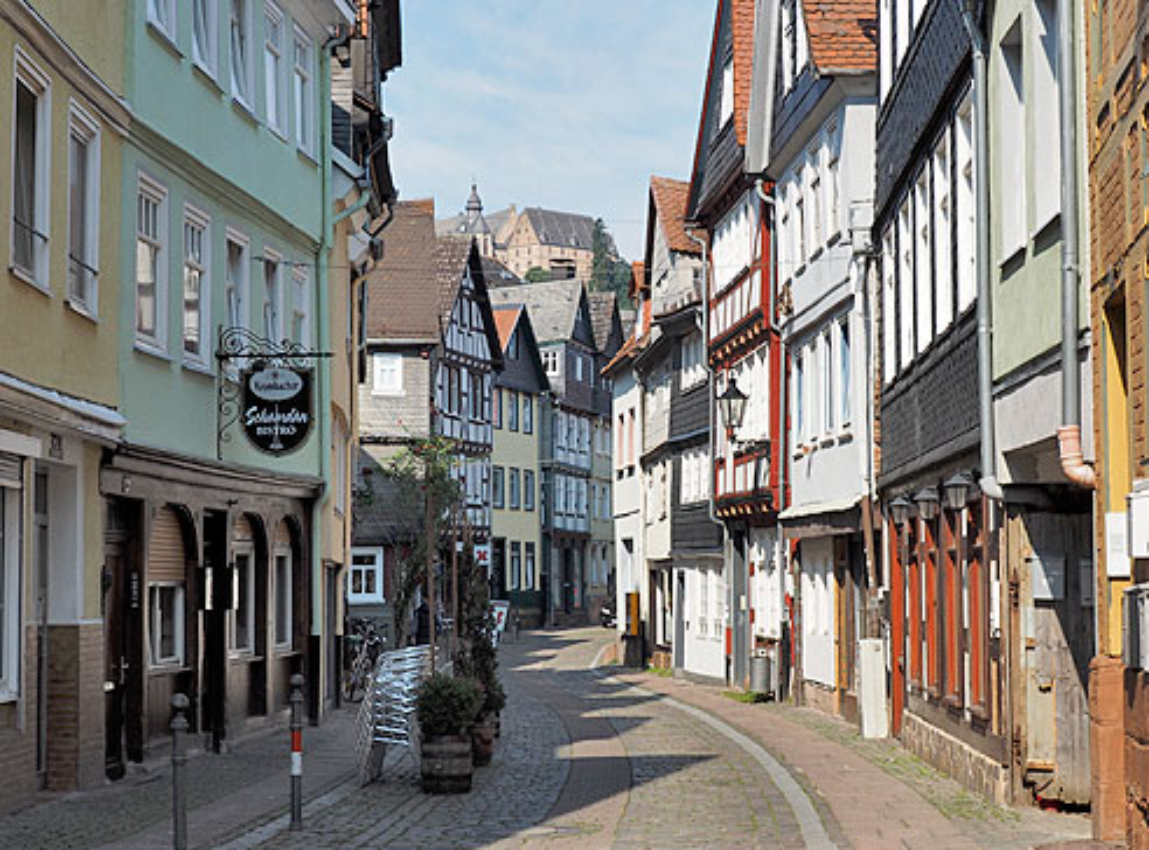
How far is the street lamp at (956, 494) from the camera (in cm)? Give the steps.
Endpoints: (958, 473), (958, 511)
True size ≈ 34.0 cm
Apparent size = 511 - 473 = 38 px
Focal length ≈ 1940 px
Distance from the camera = focal length * true size / apparent size = 1940 * 34.0 / 38 = 1735.8 cm
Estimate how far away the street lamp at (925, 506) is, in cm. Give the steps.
Endpoints: (927, 486), (927, 521)
True size ≈ 35.2 cm
Apparent size = 521 - 486 = 35 px
Distance from the camera = focal length * true size / apparent size = 1940 * 35.2 / 35 = 1951.1 cm
